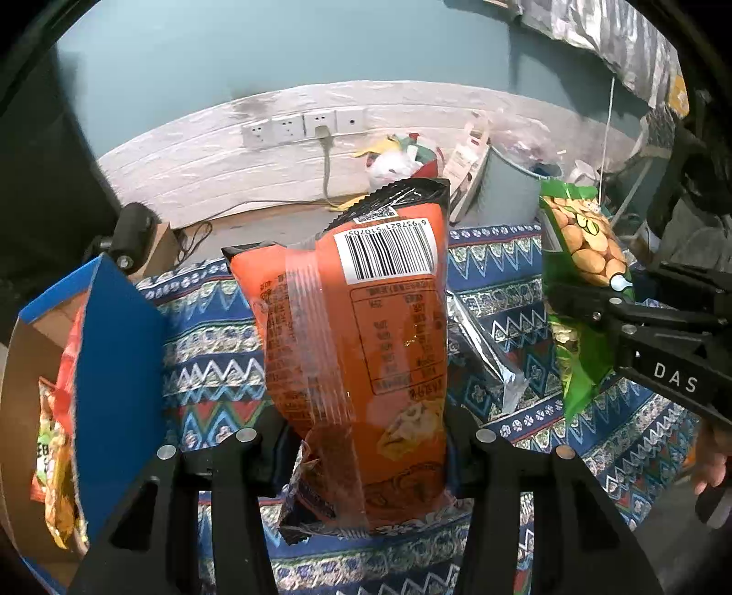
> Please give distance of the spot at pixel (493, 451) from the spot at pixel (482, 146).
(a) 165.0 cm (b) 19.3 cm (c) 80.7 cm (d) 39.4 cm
(c) 80.7 cm
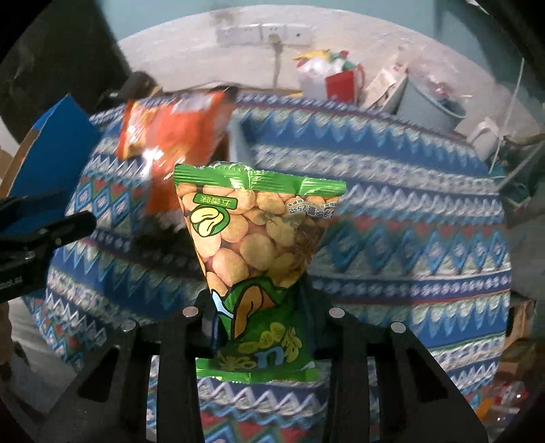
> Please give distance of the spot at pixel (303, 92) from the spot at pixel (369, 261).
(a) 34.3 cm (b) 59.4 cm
(b) 59.4 cm
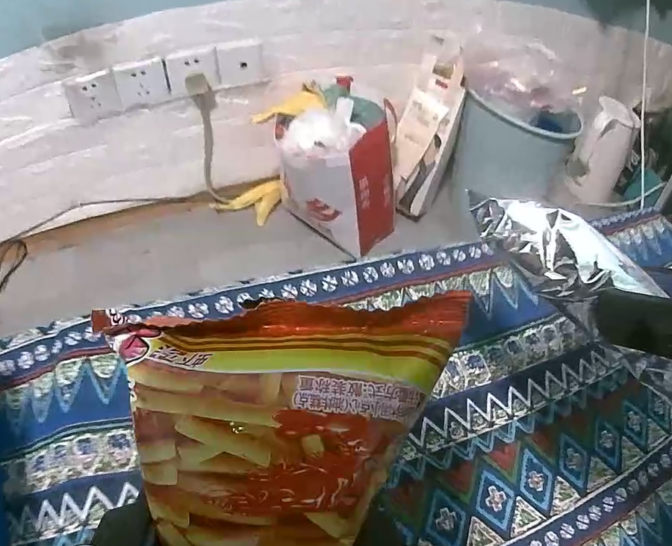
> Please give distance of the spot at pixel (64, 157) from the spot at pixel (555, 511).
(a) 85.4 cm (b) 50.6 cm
(a) 85.4 cm
